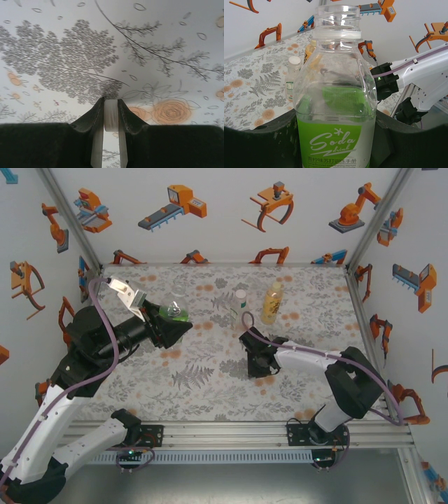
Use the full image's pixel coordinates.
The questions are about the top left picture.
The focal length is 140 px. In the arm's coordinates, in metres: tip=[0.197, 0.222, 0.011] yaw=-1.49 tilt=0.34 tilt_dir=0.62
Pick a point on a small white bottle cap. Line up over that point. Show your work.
Small white bottle cap: pixel (111, 115)
Going straight down, the gripper lands at: (111, 101)
Offset right in the image ≈ 0.003 m
Offset up in the image ≈ -0.006 m
Image right, in the arm's axes = (cos(yaw), sin(yaw)) = (cos(-1.49), sin(-1.49)) = (0.081, -0.997)
Image up, in the arm's axes = (-sin(yaw), cos(yaw)) = (0.997, 0.081)
Move = offset right × image right + offset up × image up = 0.003 × (0.081, -0.997) + (-0.006) × (0.997, 0.081) = (-0.006, -0.003) m
Goal = tip + move = (0.197, 0.222) + (-0.006, -0.003) = (0.191, 0.219) m
Length of the move = √((-0.006)² + (-0.003)²) = 0.007 m
Lined up to begin with (within 0.02 m)? 0.007 < 0.02, so yes
